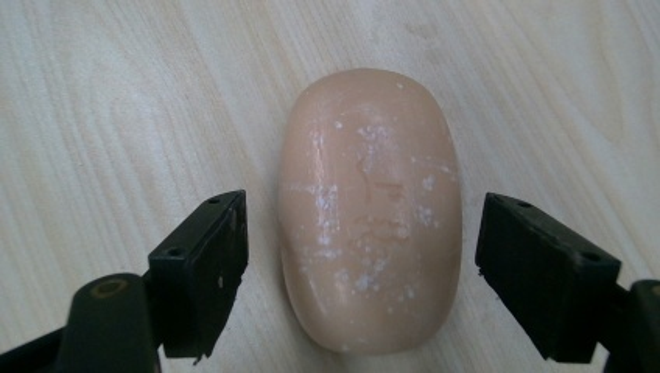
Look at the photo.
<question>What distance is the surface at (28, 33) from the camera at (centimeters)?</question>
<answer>approximately 12.3 centimeters</answer>
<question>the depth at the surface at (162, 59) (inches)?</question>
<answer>approximately 4.9 inches</answer>
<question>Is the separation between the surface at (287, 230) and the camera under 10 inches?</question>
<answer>yes</answer>
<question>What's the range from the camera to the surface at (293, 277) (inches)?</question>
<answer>approximately 4.1 inches</answer>
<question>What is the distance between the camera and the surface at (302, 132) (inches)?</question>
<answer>approximately 4.1 inches</answer>
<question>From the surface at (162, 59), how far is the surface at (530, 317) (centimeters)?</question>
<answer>approximately 14.1 centimeters</answer>
